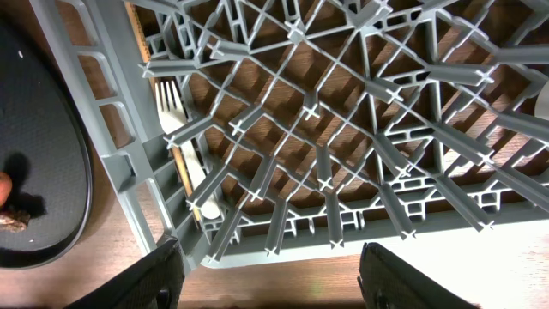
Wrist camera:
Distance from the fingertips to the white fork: 191 mm.
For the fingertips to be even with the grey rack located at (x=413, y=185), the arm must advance 164 mm.
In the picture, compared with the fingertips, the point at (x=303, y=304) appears lower.
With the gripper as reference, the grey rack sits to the right.
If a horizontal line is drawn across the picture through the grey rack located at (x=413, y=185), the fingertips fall below it.
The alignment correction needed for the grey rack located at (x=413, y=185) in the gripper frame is 137 mm to the right and 70 mm down.
